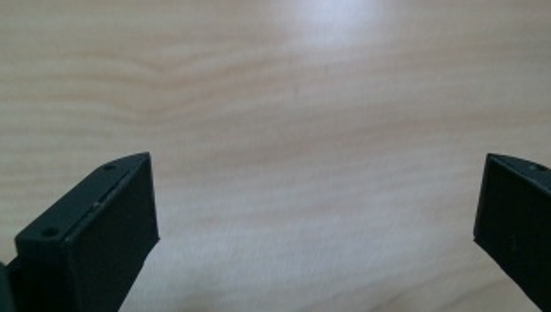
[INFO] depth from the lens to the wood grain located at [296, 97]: 16.4 centimeters
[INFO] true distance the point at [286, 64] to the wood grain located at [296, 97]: 2.0 centimeters
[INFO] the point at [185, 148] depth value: 15.1 centimeters
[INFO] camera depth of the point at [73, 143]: 15.1 centimeters
